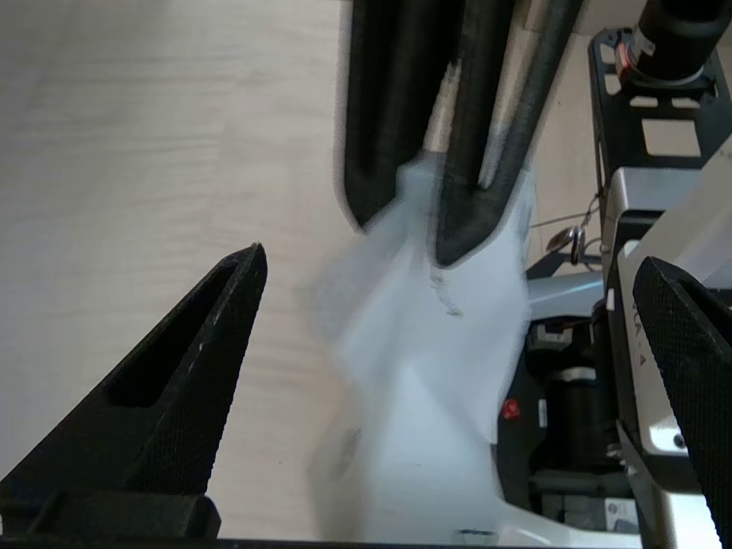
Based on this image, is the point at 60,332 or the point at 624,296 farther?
the point at 624,296

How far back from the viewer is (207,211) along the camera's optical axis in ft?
1.013

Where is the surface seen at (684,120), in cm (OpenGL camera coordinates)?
(36.1, 17.6, -52.5)

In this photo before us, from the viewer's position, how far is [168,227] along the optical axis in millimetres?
305

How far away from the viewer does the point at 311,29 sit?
37.6 centimetres

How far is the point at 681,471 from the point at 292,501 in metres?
0.331

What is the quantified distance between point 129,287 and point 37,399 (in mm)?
70

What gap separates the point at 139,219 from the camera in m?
0.308

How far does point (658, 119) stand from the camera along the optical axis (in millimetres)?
528

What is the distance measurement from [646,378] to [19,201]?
1.562 ft

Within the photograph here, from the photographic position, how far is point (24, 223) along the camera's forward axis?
1.017 ft

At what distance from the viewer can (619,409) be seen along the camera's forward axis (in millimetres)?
445

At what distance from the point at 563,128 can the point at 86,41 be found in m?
1.209

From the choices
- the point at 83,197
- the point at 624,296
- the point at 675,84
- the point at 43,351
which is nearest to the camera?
the point at 43,351

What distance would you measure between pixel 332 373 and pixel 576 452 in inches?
25.80

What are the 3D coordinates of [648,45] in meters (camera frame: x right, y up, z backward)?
(0.306, 0.249, -0.506)

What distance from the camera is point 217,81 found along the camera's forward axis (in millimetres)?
354

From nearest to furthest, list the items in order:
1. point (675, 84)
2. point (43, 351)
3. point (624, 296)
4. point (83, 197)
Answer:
point (43, 351)
point (83, 197)
point (624, 296)
point (675, 84)

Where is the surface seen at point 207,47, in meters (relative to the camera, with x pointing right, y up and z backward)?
(-0.114, 0.165, -0.369)

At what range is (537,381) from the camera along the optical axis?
780mm

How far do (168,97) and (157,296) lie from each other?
0.485 feet

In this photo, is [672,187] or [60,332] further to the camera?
[672,187]
